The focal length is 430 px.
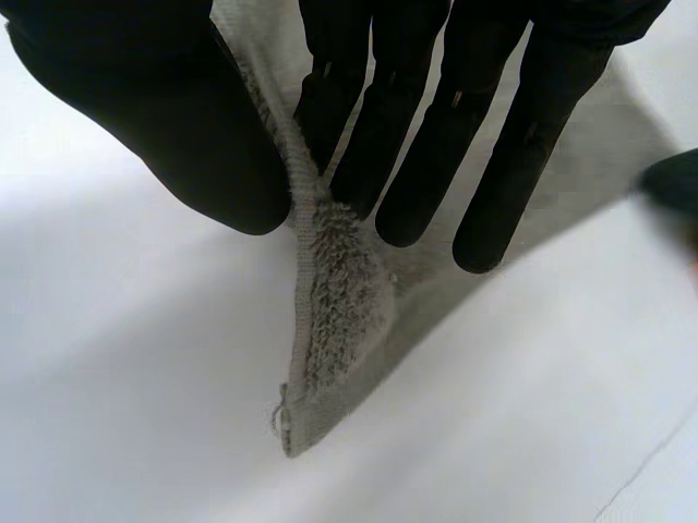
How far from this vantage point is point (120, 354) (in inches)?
7.56

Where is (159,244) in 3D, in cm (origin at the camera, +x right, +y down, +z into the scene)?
(-8.9, -0.6, 20.7)

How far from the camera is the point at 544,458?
0.244 m

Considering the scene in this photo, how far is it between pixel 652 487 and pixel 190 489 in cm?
26.7

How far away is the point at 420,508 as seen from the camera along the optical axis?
8.65 inches

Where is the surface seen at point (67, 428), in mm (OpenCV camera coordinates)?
(-119, 74, 183)

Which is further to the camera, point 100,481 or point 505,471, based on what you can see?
point 505,471

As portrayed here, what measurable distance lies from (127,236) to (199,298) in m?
0.045

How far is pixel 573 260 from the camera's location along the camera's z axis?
0.287m

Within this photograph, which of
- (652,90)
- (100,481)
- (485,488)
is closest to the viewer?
(100,481)

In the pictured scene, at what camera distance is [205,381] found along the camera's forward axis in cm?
20.0

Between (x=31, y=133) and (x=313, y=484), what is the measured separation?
0.700 ft

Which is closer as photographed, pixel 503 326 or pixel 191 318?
pixel 191 318

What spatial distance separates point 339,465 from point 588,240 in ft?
0.735

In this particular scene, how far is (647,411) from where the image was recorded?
269mm

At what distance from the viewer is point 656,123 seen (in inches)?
14.57

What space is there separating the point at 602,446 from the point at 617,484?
0.077 ft

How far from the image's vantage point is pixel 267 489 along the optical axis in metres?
0.199

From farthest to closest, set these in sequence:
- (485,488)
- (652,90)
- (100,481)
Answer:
(652,90), (485,488), (100,481)

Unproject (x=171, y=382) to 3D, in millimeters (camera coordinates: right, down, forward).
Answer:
(-79, 57, 196)

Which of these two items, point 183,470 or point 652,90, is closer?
point 183,470

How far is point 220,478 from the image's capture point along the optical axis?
194 millimetres

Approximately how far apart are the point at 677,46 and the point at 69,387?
584mm
